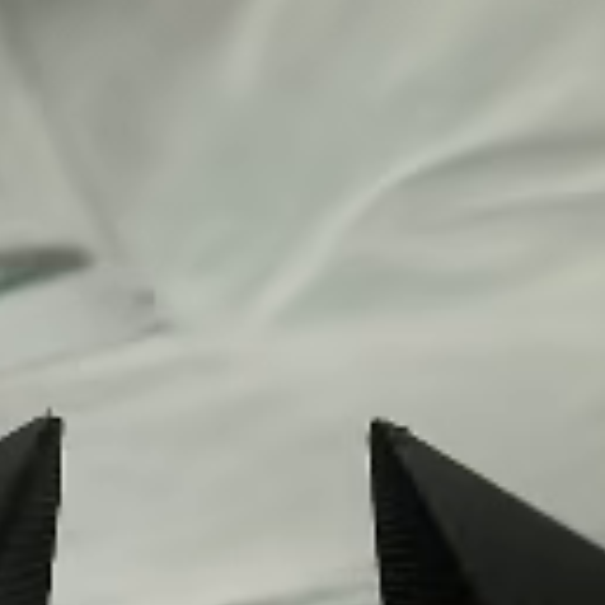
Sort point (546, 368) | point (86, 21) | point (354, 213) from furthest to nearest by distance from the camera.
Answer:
point (546, 368) > point (354, 213) > point (86, 21)

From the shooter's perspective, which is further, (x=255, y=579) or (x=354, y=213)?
(x=255, y=579)

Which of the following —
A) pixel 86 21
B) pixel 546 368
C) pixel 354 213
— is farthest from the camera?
pixel 546 368

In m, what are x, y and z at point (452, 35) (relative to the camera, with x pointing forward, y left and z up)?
(0.198, -0.026, 0.047)

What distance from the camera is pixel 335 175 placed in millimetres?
218

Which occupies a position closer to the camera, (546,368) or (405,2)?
(405,2)

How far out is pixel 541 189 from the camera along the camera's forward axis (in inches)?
9.34

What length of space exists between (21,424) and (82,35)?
108mm

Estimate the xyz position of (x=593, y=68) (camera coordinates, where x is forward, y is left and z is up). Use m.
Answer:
(0.213, -0.054, 0.044)

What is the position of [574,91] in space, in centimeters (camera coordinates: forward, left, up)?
(21.7, -5.1, 4.0)

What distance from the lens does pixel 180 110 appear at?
19.5cm

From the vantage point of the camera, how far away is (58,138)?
193 millimetres

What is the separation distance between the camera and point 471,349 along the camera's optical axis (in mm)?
275

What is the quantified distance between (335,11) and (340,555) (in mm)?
199

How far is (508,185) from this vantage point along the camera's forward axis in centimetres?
23.3

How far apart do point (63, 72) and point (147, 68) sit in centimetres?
1.4

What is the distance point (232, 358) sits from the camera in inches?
10.02

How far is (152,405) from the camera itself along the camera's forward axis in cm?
26.1

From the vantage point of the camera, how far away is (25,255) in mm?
213

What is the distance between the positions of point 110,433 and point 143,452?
0.49 inches

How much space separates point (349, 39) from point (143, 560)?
180mm

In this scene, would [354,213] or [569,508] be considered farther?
[569,508]

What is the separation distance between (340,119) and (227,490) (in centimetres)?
12.7
